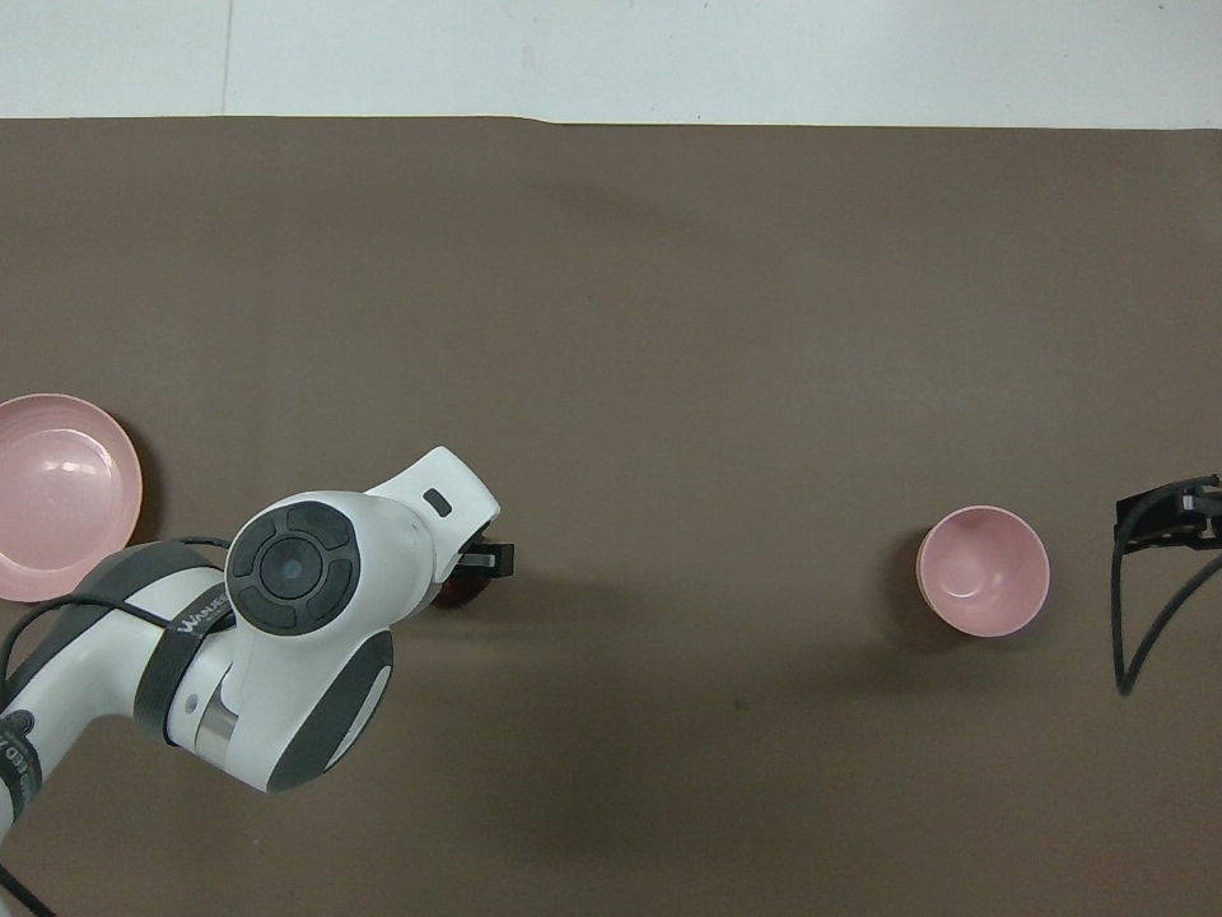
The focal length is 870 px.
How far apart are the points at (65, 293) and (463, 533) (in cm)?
58.2
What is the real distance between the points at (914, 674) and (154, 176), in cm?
93.4
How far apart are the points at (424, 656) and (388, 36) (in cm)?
65.9
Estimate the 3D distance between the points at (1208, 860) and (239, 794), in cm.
92.3
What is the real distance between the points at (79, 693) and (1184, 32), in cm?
121.1
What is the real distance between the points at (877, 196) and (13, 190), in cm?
91.6
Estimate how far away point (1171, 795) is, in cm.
84.6
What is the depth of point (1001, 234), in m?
0.922
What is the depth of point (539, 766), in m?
0.843
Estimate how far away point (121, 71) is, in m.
0.937
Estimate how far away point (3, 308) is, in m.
0.893
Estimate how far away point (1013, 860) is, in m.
0.828
